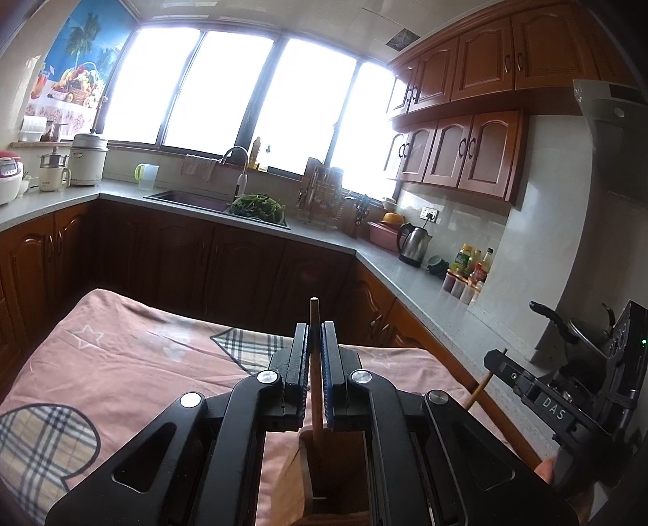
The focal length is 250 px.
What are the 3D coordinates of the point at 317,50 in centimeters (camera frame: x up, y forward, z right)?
(175.1, 147.3, 4.5)

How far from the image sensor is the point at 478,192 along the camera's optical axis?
2.771 ft

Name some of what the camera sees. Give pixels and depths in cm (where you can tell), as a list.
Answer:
- sink (190,198)
- shiny kettle (414,244): 135.9 cm

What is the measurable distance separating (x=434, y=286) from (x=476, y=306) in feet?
0.84

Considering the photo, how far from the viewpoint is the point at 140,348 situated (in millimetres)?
312

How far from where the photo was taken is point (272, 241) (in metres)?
1.19

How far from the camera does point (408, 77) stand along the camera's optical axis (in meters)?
1.27

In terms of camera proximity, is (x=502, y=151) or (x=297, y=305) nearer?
(x=502, y=151)

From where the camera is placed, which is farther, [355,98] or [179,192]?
[355,98]

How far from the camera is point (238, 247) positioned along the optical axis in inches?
46.03

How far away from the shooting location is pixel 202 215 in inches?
42.50

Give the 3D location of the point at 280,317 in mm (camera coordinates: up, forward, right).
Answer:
(-283, 1341, -169)

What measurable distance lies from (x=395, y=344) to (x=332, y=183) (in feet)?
3.61

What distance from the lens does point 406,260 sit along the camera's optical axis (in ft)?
4.53

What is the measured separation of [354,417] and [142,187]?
1.66 meters

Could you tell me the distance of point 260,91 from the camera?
5.037 ft

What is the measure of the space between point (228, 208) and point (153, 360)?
114.1 cm

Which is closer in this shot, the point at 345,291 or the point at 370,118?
the point at 345,291
